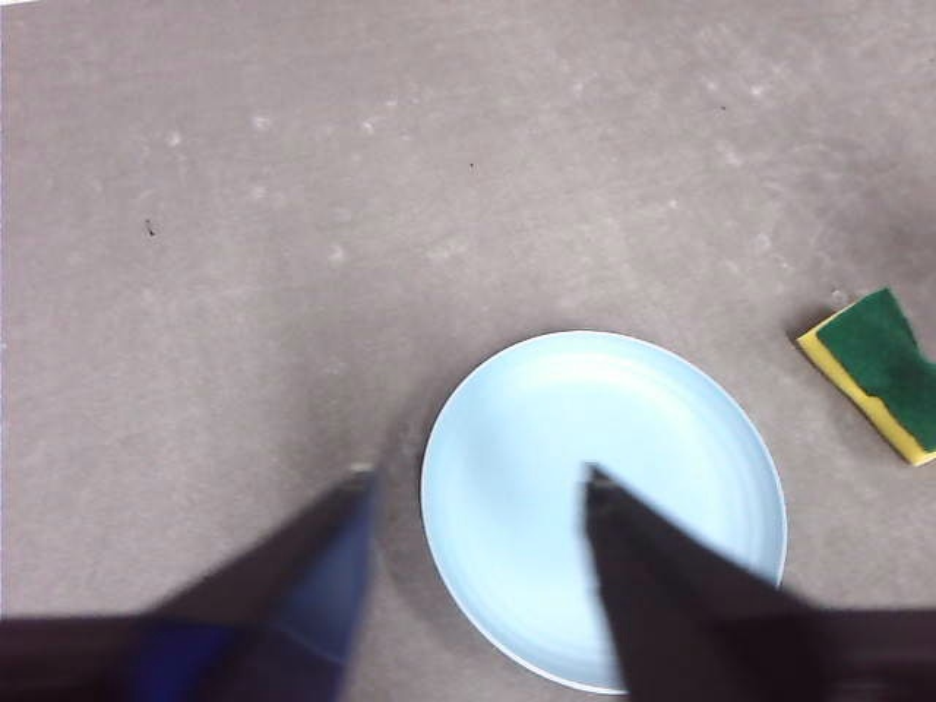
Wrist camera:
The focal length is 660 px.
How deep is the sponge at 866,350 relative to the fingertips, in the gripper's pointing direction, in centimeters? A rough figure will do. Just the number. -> 28
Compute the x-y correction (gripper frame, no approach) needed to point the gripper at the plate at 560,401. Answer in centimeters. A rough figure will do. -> 5 to the right; 10 down
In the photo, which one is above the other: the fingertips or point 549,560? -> the fingertips
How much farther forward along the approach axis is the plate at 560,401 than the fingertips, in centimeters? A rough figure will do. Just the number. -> 26
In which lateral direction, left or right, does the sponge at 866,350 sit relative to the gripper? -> right
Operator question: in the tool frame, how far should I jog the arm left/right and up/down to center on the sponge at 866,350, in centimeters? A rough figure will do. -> 25 to the right; 8 down
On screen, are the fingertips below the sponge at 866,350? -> yes
